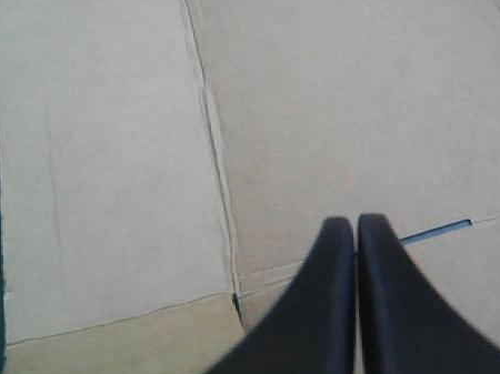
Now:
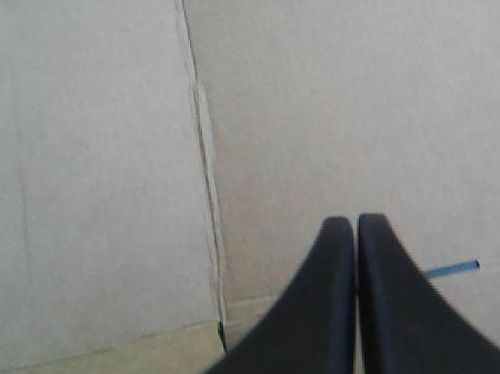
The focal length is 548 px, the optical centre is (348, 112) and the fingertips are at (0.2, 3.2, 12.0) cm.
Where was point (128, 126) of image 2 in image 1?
[145, 127]
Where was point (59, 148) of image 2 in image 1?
[84, 146]
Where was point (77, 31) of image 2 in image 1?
[99, 50]
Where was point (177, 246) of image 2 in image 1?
[192, 228]
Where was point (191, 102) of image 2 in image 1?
[201, 104]
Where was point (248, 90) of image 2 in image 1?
[251, 89]
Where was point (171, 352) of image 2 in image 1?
[189, 317]
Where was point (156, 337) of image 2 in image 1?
[175, 307]
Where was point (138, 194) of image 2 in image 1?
[155, 184]
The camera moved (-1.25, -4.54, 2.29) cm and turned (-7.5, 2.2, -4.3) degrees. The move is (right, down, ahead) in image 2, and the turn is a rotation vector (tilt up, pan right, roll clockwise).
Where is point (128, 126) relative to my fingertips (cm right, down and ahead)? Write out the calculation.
In image 1: (145, 127)
Lens distortion: small
Without the rotation = (145, 127) rotated by (7.5, -2.2, 4.3) degrees = (121, 38)
Shift in y = 38 - 126 = -88 px
Pixels from centre = 38 - 112 = -74 px
Depth = (focal length * move down - pixels from centre * move ahead) / shift = (548 * (-4.54) - (-74) * 2.29) / (-88) = (-2487.92 - (-169.46)) / (-88) = -2318.46 / (-88) = 26.3 cm
Right of the camera = (x - centre x) * depth / focal length = (128 - 348) * 26.3 / 548 = -10.6 cm
Down from the camera = (y - centre y) * depth / focal length = (126 - 112) * 26.3 / 548 = 0.7 cm
From the fingertips = (right, down, depth) - fingertips = (-10.6, 0.7, 26.3) - (0.2, 3.2, 12.0) = (-10.8, -2.5, 14.3) cm
Would closing now pinch that exact spot? no
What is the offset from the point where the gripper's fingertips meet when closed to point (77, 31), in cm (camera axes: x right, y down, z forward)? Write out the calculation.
In image 1: (99, 50)
Lens distortion: small
Without the rotation = (99, 50) rotated by (7.5, -2.2, 4.3) degrees = (75, -46)
Shift in y = -46 - 31 = -77 px
Pixels from centre = -46 - 112 = -158 px
Depth = (focal length * move down - pixels from centre * move ahead) / shift = (548 * (-4.54) - (-158) * 2.29) / (-77) = (-2487.92 - (-361.82)) / (-77) = -2126.1 / (-77) = 27.6 cm
Right of the camera = (x - centre x) * depth / focal length = (77 - 348) * 27.6 / 548 = -13.6 cm
Down from the camera = (y - centre y) * depth / focal length = (31 - 112) * 27.6 / 548 = -4.1 cm
From the fingertips = (right, down, depth) - fingertips = (-13.6, -4.1, 27.6) - (0.2, 3.2, 12.0) = (-13.8, -7.3, 15.6) cm
Would closing now pinch that exact spot? no
